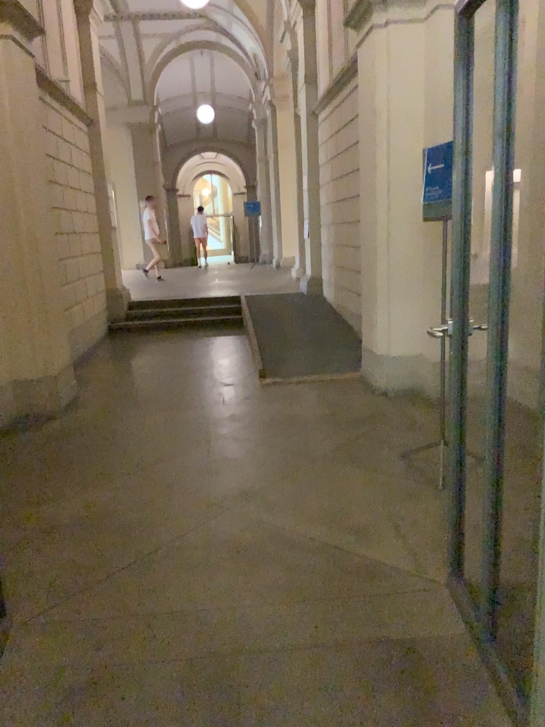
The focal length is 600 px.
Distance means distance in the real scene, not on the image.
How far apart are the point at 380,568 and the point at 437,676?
633mm

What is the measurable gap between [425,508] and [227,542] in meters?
1.02

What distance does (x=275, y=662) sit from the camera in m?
2.01

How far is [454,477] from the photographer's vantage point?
7.45 feet

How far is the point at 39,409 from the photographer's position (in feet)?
16.3

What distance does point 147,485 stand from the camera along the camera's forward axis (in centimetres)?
346

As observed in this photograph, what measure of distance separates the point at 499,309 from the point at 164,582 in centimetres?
171

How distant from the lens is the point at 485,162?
1.81m

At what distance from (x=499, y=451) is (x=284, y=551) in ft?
4.08

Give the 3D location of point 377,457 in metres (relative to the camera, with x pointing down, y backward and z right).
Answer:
(0.59, -3.74, 0.64)

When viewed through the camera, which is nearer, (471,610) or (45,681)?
(45,681)

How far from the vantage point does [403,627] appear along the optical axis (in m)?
2.16

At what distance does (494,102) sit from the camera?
5.49 feet

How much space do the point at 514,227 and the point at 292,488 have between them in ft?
6.84

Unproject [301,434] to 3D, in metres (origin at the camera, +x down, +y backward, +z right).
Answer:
(0.51, -4.21, 0.19)

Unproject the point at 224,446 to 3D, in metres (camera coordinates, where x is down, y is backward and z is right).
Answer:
(0.57, -4.05, -0.33)

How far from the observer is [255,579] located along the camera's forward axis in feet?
8.18

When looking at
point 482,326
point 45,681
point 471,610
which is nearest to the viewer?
point 482,326

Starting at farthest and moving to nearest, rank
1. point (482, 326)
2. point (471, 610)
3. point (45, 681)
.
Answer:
point (471, 610)
point (45, 681)
point (482, 326)

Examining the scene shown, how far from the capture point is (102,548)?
110 inches

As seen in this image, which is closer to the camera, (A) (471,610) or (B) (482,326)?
(B) (482,326)

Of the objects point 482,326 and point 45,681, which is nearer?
point 482,326

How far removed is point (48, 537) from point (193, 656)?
47.2 inches
